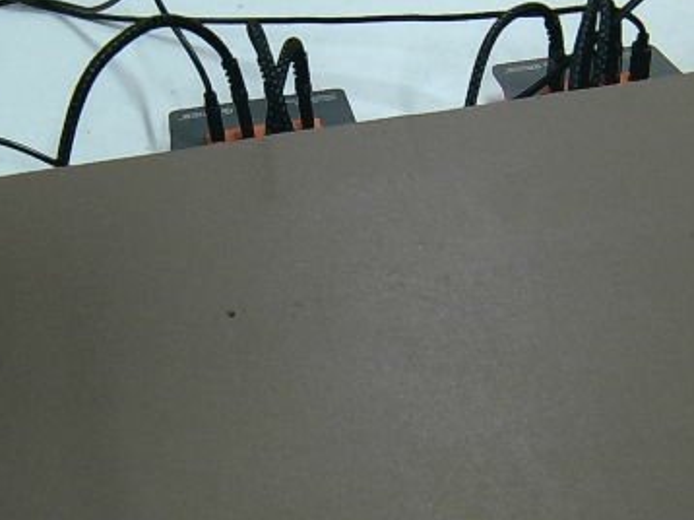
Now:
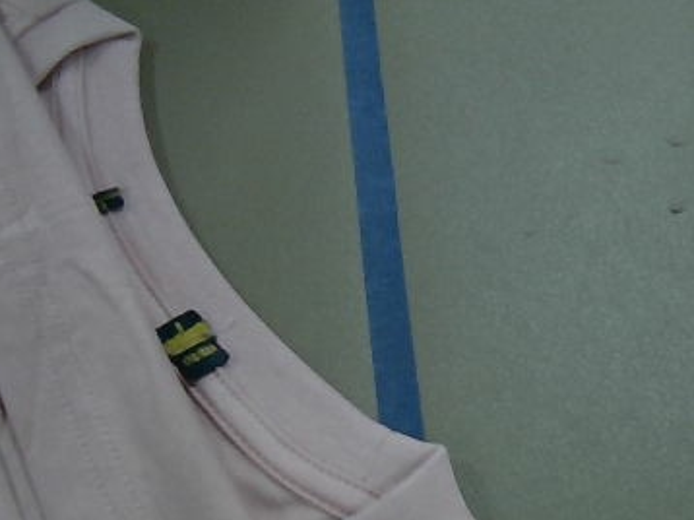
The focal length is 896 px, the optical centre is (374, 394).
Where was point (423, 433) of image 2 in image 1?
out of view
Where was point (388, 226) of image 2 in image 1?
out of view
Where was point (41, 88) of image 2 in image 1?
out of view
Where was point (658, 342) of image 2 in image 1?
out of view
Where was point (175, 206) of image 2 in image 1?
out of view
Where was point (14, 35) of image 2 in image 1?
out of view
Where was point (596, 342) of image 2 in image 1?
out of view
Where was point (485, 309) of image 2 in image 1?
out of view
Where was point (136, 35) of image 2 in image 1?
out of view
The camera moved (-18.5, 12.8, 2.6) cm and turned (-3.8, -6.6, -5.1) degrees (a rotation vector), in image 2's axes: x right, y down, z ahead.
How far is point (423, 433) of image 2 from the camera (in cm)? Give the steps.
Same point in image 1: out of view, so can't triangulate
Estimated depth ≈ 20.3 cm
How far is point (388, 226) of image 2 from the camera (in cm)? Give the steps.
Same point in image 1: out of view, so can't triangulate
Estimated depth ≈ 22.7 cm
